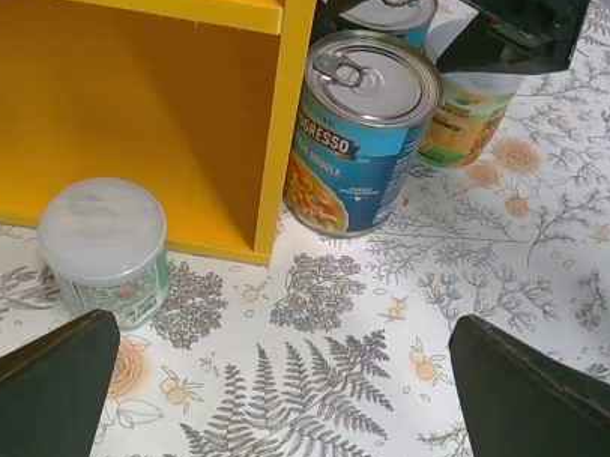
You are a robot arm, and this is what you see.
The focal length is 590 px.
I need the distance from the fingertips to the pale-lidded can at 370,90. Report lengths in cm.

23.6 centimeters

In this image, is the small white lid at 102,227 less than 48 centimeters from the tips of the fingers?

yes

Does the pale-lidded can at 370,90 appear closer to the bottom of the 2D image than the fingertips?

no

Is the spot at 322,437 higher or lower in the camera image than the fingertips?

lower

